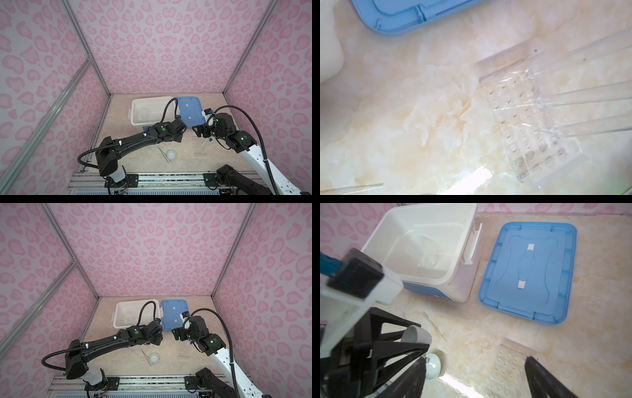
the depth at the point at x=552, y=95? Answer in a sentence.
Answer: The camera is separated from the point at x=552, y=95 by 323 mm.
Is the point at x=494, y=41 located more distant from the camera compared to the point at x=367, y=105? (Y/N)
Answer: Y
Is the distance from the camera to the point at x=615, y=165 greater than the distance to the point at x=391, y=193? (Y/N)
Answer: Y
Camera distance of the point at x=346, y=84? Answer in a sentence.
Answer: The depth of the point at x=346, y=84 is 211 mm.
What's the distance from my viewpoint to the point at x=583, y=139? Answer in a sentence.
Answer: From the look of it, the point at x=583, y=139 is 337 mm from the camera.
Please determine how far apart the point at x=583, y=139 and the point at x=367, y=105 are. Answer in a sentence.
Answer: The 3D distance between the point at x=583, y=139 and the point at x=367, y=105 comes to 295 mm.
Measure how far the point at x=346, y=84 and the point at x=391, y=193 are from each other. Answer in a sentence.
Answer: As the crow flies, the point at x=346, y=84 to the point at x=391, y=193 is 126 mm.
